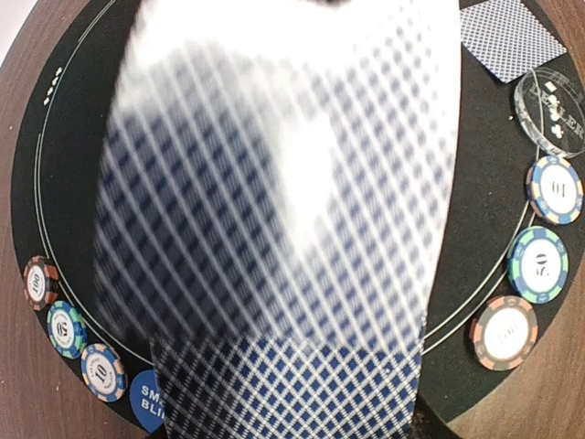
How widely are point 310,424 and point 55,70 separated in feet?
1.150

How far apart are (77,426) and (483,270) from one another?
30.3cm

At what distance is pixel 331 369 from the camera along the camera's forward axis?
6.1 cm

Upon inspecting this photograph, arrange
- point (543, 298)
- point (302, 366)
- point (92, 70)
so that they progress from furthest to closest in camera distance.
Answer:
point (92, 70) > point (543, 298) > point (302, 366)

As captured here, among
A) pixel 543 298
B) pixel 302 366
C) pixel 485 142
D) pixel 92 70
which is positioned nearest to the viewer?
pixel 302 366

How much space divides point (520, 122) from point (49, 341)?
0.363m

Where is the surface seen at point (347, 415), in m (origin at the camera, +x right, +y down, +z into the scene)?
(0.011, 0.042, 0.061)

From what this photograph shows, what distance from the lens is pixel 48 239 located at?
0.182 metres

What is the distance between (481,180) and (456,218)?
0.086 feet

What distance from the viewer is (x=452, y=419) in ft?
0.428

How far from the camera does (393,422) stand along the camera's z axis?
0.202ft

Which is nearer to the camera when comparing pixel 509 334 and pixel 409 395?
pixel 409 395

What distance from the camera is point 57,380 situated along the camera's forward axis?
0.560 feet

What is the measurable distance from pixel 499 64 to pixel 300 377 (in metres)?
0.204

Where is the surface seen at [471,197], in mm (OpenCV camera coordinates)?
(89, -17, 144)

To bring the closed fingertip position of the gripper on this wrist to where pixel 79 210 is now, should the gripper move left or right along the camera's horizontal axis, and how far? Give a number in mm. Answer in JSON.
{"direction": "left", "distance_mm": 157}

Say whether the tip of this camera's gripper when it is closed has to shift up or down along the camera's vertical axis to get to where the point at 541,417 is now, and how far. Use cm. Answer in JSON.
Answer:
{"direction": "down", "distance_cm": 6.1}

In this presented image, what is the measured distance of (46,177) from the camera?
0.190m

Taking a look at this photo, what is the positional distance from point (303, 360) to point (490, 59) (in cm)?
20.1

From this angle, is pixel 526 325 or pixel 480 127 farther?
pixel 480 127

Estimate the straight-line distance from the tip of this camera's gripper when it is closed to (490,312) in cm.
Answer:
10.1

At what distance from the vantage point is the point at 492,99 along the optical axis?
0.148 metres

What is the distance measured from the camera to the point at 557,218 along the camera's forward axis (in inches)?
5.08

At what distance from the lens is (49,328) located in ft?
0.543

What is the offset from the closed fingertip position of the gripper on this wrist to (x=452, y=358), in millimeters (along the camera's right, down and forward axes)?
(76, 14, 42)

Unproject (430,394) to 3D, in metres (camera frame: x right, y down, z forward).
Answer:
(0.067, 0.086, 0.134)
